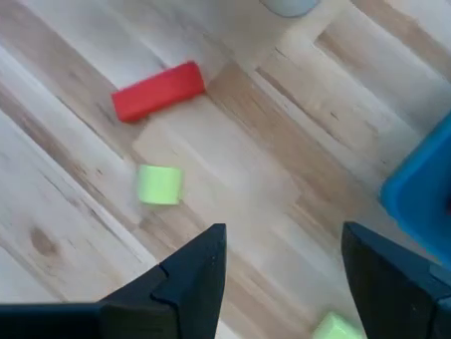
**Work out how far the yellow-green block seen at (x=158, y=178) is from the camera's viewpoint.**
I'd estimate 0.262 m.

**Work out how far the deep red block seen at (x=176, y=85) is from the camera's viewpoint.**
I'd estimate 0.261 m.

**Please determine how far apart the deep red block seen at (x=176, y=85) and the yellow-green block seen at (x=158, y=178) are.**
That's roughly 0.077 m.

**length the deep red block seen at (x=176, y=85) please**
Looks like 0.077 m.

